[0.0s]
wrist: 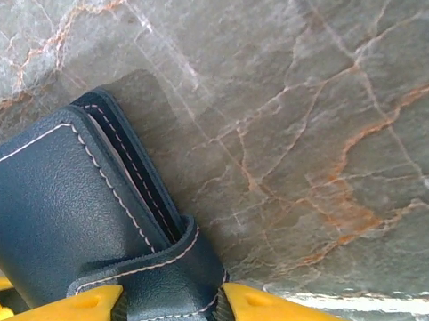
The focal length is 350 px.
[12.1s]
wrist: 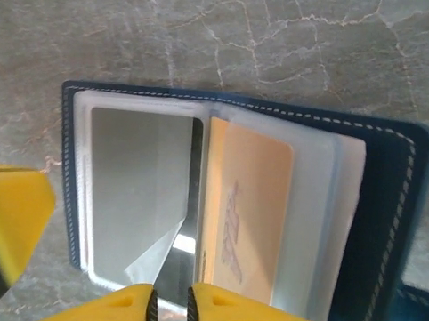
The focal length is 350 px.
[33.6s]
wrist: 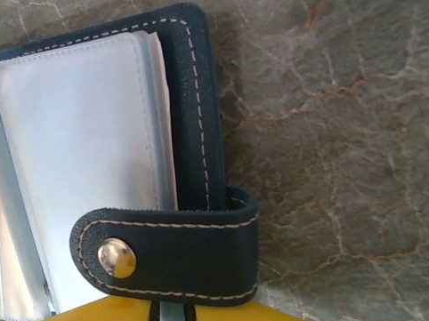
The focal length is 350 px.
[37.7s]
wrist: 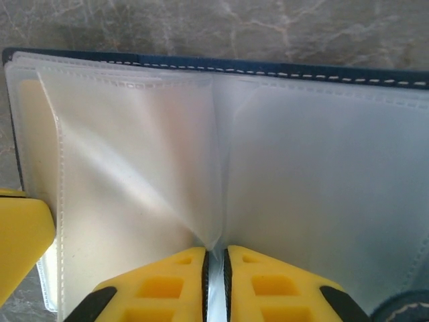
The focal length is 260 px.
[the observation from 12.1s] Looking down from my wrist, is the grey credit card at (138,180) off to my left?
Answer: yes
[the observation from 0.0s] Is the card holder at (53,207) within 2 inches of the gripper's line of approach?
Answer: yes
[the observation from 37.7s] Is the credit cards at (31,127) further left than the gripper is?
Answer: yes
